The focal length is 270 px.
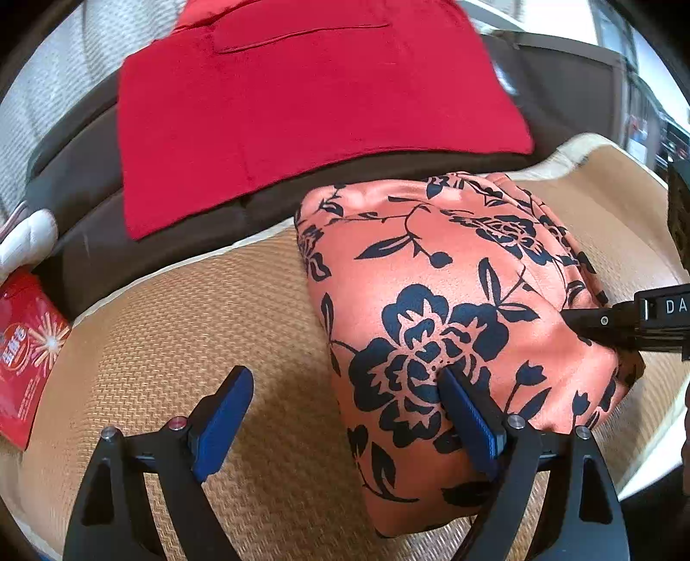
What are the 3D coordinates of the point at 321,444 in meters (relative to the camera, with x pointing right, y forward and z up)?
(-0.014, 0.149, -0.094)

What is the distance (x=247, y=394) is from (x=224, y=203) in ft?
1.203

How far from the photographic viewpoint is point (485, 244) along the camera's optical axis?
136 millimetres

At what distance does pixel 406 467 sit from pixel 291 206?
1.272 feet

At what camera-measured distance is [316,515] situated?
0.115m

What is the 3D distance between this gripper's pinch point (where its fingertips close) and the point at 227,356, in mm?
117

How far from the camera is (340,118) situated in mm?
363

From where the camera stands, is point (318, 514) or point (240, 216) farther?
point (240, 216)

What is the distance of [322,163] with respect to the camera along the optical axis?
0.378 meters

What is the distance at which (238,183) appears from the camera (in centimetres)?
36.4

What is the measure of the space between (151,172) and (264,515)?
1.591 feet

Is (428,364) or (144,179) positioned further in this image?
(144,179)

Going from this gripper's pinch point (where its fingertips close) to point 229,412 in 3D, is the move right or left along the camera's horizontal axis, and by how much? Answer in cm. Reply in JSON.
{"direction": "left", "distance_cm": 4.1}

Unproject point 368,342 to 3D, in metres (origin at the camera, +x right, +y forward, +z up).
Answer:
(0.011, 0.119, -0.021)

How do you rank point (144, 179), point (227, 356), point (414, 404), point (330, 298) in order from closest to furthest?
1. point (414, 404)
2. point (330, 298)
3. point (227, 356)
4. point (144, 179)

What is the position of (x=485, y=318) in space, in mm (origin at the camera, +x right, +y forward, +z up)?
(68, 115, -11)

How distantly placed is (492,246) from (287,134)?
360mm

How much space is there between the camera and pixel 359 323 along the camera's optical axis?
124 millimetres

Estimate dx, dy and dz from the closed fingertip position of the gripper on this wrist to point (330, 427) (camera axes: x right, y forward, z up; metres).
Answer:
(-0.008, 0.026, -0.051)

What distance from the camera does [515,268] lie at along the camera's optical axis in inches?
5.03

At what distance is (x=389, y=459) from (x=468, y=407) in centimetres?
4.2

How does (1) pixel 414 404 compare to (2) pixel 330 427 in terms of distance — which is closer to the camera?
(1) pixel 414 404

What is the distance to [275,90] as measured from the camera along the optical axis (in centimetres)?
33.5

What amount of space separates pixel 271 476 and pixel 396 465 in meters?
0.092

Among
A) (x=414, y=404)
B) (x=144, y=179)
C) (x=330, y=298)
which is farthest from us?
(x=144, y=179)

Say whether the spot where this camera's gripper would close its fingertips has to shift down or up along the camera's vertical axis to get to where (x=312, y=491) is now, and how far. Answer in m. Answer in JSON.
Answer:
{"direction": "down", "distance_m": 0.083}

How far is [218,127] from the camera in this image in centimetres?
32.8
